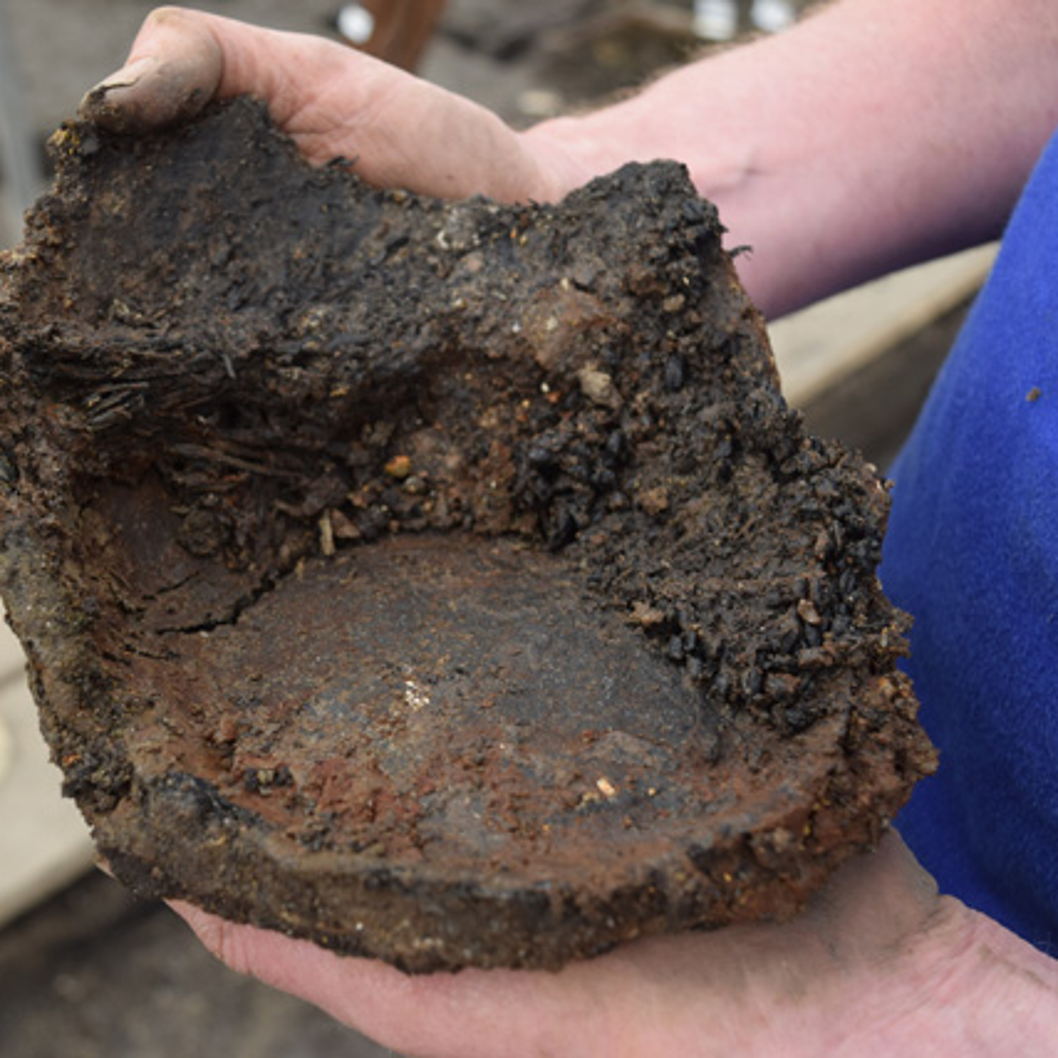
Which is nearest the camera out of the surface at [789, 712] and the wooden plank at [870, 320]? Reply in plain English.
Checking the surface at [789, 712] against the wooden plank at [870, 320], the one with less depth is the surface at [789, 712].
Which is nearest the camera out of the surface at [268, 655] and the surface at [851, 35]? Reply in plain English.
Checking the surface at [268, 655] against the surface at [851, 35], the one with less depth is the surface at [268, 655].
what's the real distance the surface at [789, 712] to the wooden plank at [870, 320]
Reply in plain English.
The segment joining the surface at [789, 712] and the wooden plank at [870, 320] has a length of 0.898 metres.
How far is the surface at [350, 281] from where the picture was taken? Reply in plain English.
The z-distance from the camera to the surface at [350, 281] is 1.015 metres.
Kindly provide the distance between the surface at [268, 655] and the surface at [350, 281]. Reply in plain English.
The segment joining the surface at [268, 655] and the surface at [350, 281] has a length of 0.201 metres.
